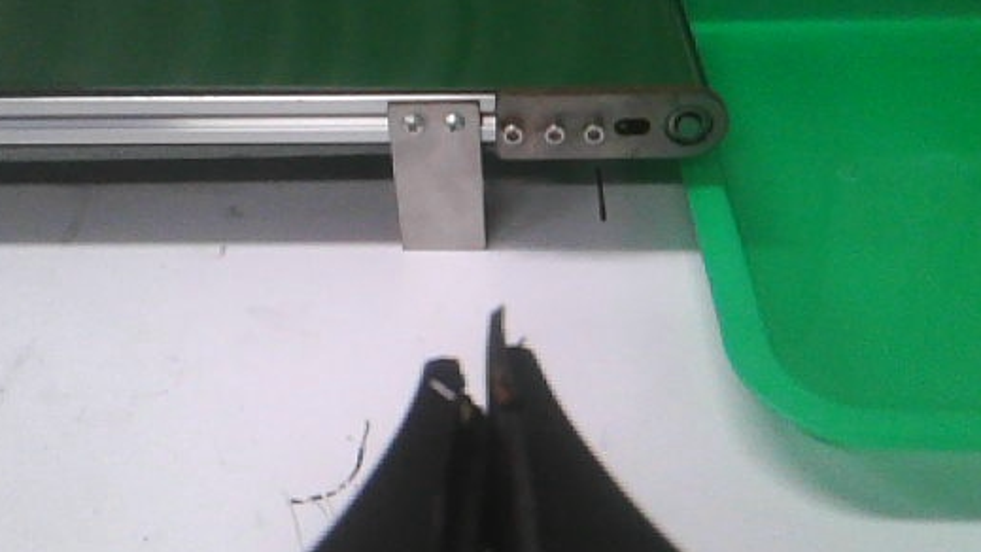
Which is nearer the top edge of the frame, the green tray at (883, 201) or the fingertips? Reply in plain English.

The green tray at (883, 201) is closer to the top edge than the fingertips.

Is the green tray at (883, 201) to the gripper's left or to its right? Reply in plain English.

I'd say right.

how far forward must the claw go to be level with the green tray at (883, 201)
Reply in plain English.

Approx. 25.7cm.

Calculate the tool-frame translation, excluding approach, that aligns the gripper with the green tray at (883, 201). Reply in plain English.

The gripper should go 16.6cm to the right and 7.5cm down.

